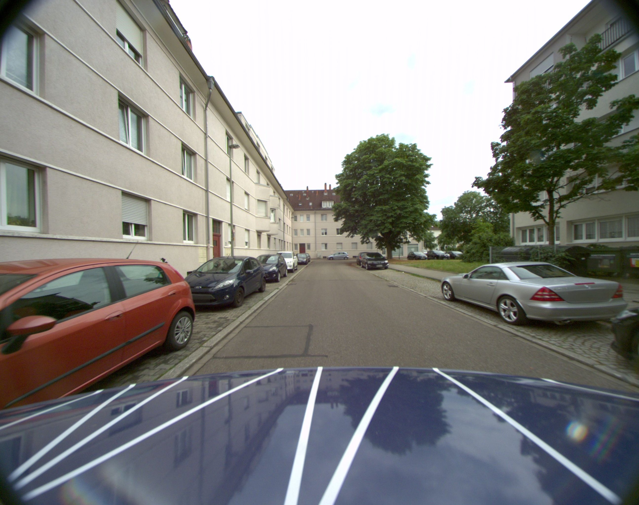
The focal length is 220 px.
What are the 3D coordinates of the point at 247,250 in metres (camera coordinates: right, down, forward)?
(-5.91, -0.38, 18.06)

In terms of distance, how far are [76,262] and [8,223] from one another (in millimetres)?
1336

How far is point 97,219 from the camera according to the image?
614 centimetres

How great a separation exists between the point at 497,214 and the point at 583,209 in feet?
140

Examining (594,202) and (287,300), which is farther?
(594,202)

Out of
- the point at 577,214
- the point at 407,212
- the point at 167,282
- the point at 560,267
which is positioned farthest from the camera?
the point at 407,212

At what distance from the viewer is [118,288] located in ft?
12.7

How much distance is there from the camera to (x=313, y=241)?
4709 centimetres

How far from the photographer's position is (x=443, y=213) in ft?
176

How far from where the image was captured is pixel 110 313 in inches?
97.6

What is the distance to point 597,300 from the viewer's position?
4.01m

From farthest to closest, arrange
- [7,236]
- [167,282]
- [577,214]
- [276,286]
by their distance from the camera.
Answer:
[577,214] > [276,286] > [7,236] > [167,282]

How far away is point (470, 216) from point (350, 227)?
29.8 metres

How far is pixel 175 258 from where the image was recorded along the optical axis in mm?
9429

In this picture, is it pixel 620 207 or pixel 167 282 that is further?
pixel 620 207

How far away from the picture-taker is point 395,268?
19536 millimetres

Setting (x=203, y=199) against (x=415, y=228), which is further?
(x=415, y=228)

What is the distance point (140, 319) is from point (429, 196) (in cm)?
3023

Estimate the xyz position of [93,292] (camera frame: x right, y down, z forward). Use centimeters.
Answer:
(-247, 40, 245)

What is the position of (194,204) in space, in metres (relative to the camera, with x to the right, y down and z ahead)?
(-6.09, -2.42, 10.80)

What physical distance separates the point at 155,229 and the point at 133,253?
1.33m

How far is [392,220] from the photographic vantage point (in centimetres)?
2597

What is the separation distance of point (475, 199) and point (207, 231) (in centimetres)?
5299
